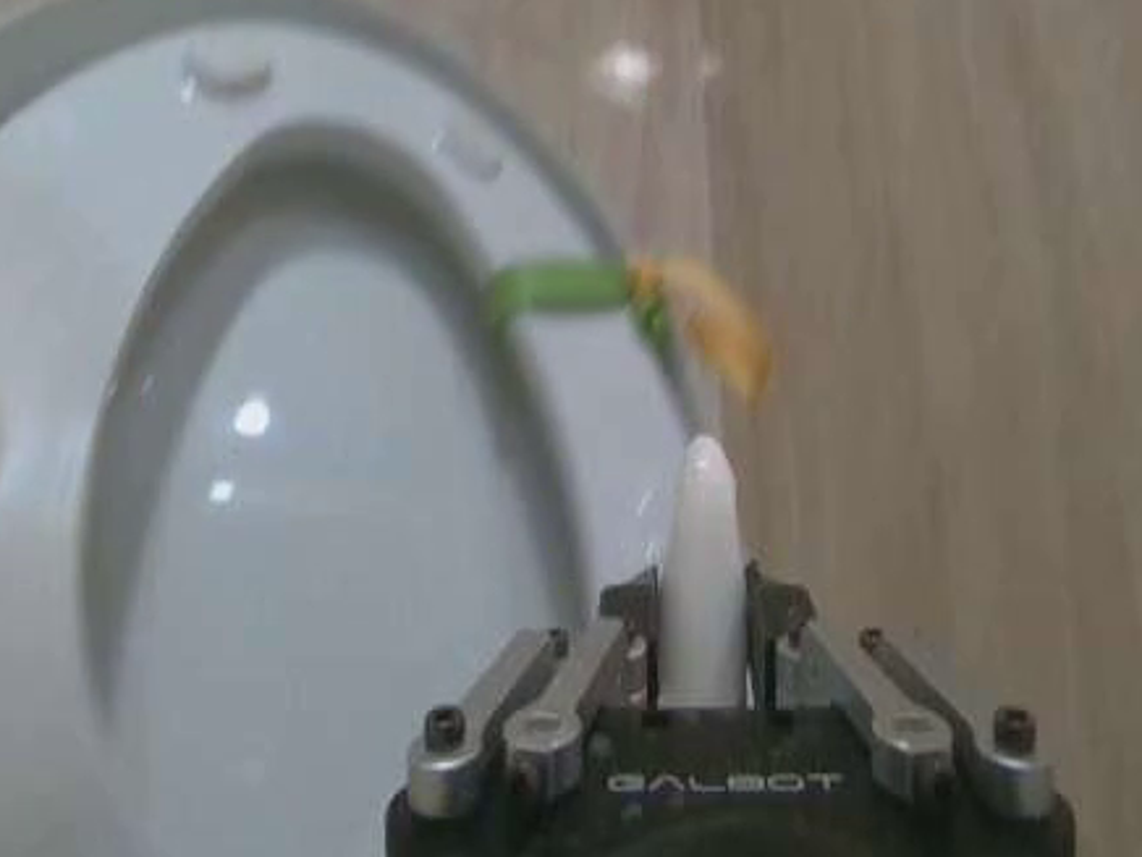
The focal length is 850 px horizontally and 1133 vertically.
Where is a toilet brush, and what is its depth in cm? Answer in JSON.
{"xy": [703, 567], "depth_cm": 19.2}
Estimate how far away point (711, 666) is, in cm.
18.4
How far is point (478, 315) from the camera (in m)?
0.476
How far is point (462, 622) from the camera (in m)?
0.422
